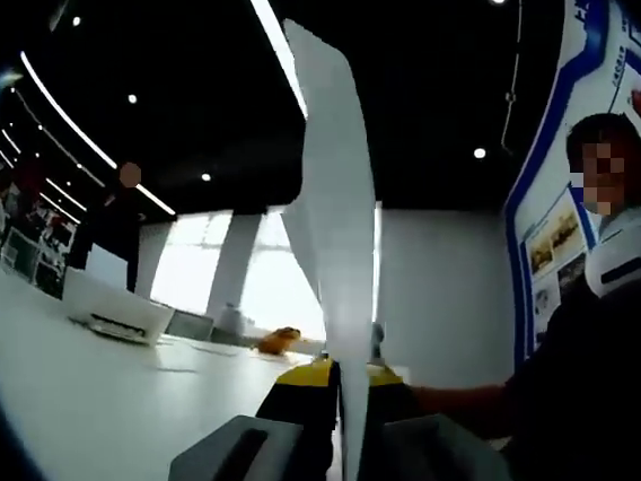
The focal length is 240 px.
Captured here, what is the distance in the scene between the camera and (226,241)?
11.301ft

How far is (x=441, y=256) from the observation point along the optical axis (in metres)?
2.426

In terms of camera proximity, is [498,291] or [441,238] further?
[441,238]

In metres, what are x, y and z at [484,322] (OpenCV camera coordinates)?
(1.713, 0.846, 1.955)

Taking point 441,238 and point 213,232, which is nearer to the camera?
point 441,238

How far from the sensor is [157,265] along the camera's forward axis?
3.763 metres

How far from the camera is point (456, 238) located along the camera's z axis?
8.079 ft

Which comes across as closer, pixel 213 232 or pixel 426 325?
pixel 426 325

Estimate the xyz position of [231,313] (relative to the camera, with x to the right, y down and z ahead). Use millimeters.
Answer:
(-953, 765, 2338)

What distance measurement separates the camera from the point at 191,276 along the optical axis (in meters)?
3.372

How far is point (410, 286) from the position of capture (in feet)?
7.852

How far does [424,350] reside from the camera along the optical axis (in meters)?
2.044

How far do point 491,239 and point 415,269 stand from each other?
3.432ft

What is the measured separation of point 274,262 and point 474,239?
2501 millimetres

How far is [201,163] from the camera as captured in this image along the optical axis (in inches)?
116.39

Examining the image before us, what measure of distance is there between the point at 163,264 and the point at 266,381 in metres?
4.166

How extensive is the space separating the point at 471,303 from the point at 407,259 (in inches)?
34.60
